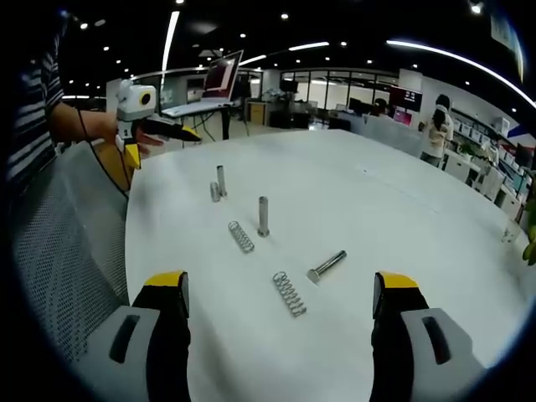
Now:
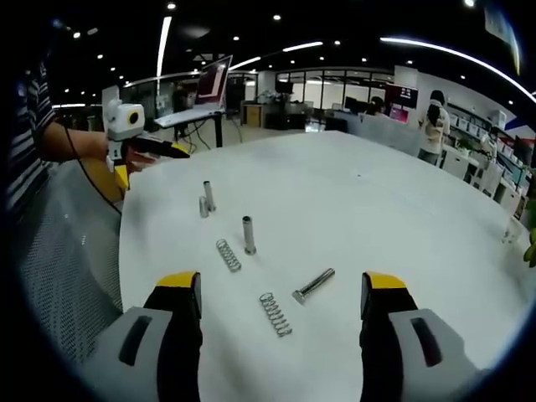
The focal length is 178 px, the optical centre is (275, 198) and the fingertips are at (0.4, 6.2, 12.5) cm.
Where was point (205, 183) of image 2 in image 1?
[218, 168]
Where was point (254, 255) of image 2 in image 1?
[267, 237]
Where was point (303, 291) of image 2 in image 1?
[318, 269]
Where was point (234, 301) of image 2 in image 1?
[247, 281]
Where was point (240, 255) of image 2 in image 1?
[253, 237]
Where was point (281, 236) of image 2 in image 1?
[293, 220]
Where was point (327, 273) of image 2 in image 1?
[339, 255]
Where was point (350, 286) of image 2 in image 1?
[361, 269]
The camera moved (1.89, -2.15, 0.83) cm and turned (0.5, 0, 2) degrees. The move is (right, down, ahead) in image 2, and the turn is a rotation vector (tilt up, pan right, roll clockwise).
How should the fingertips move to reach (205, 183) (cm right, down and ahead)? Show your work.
In image 1: (218, 168)
Lens distortion: too large to triangulate
Depth: about 28.8 cm
Right of the camera: about -12.0 cm
Down from the camera: about -2.5 cm
Offset = (right, down, depth) - fingertips = (-12.0, -2.5, 28.8) - (0.4, 6.2, 12.5) = (-12.4, -8.7, 16.3) cm
Between the fingers? no
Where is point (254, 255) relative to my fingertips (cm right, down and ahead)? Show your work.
In image 1: (267, 237)
Lens distortion: too large to triangulate
Depth: about 23.3 cm
Right of the camera: about -2.9 cm
Down from the camera: about 7.8 cm
Offset = (right, down, depth) - fingertips = (-2.9, 7.8, 23.3) - (0.4, 6.2, 12.5) = (-3.3, 1.6, 10.8) cm
Between the fingers? no
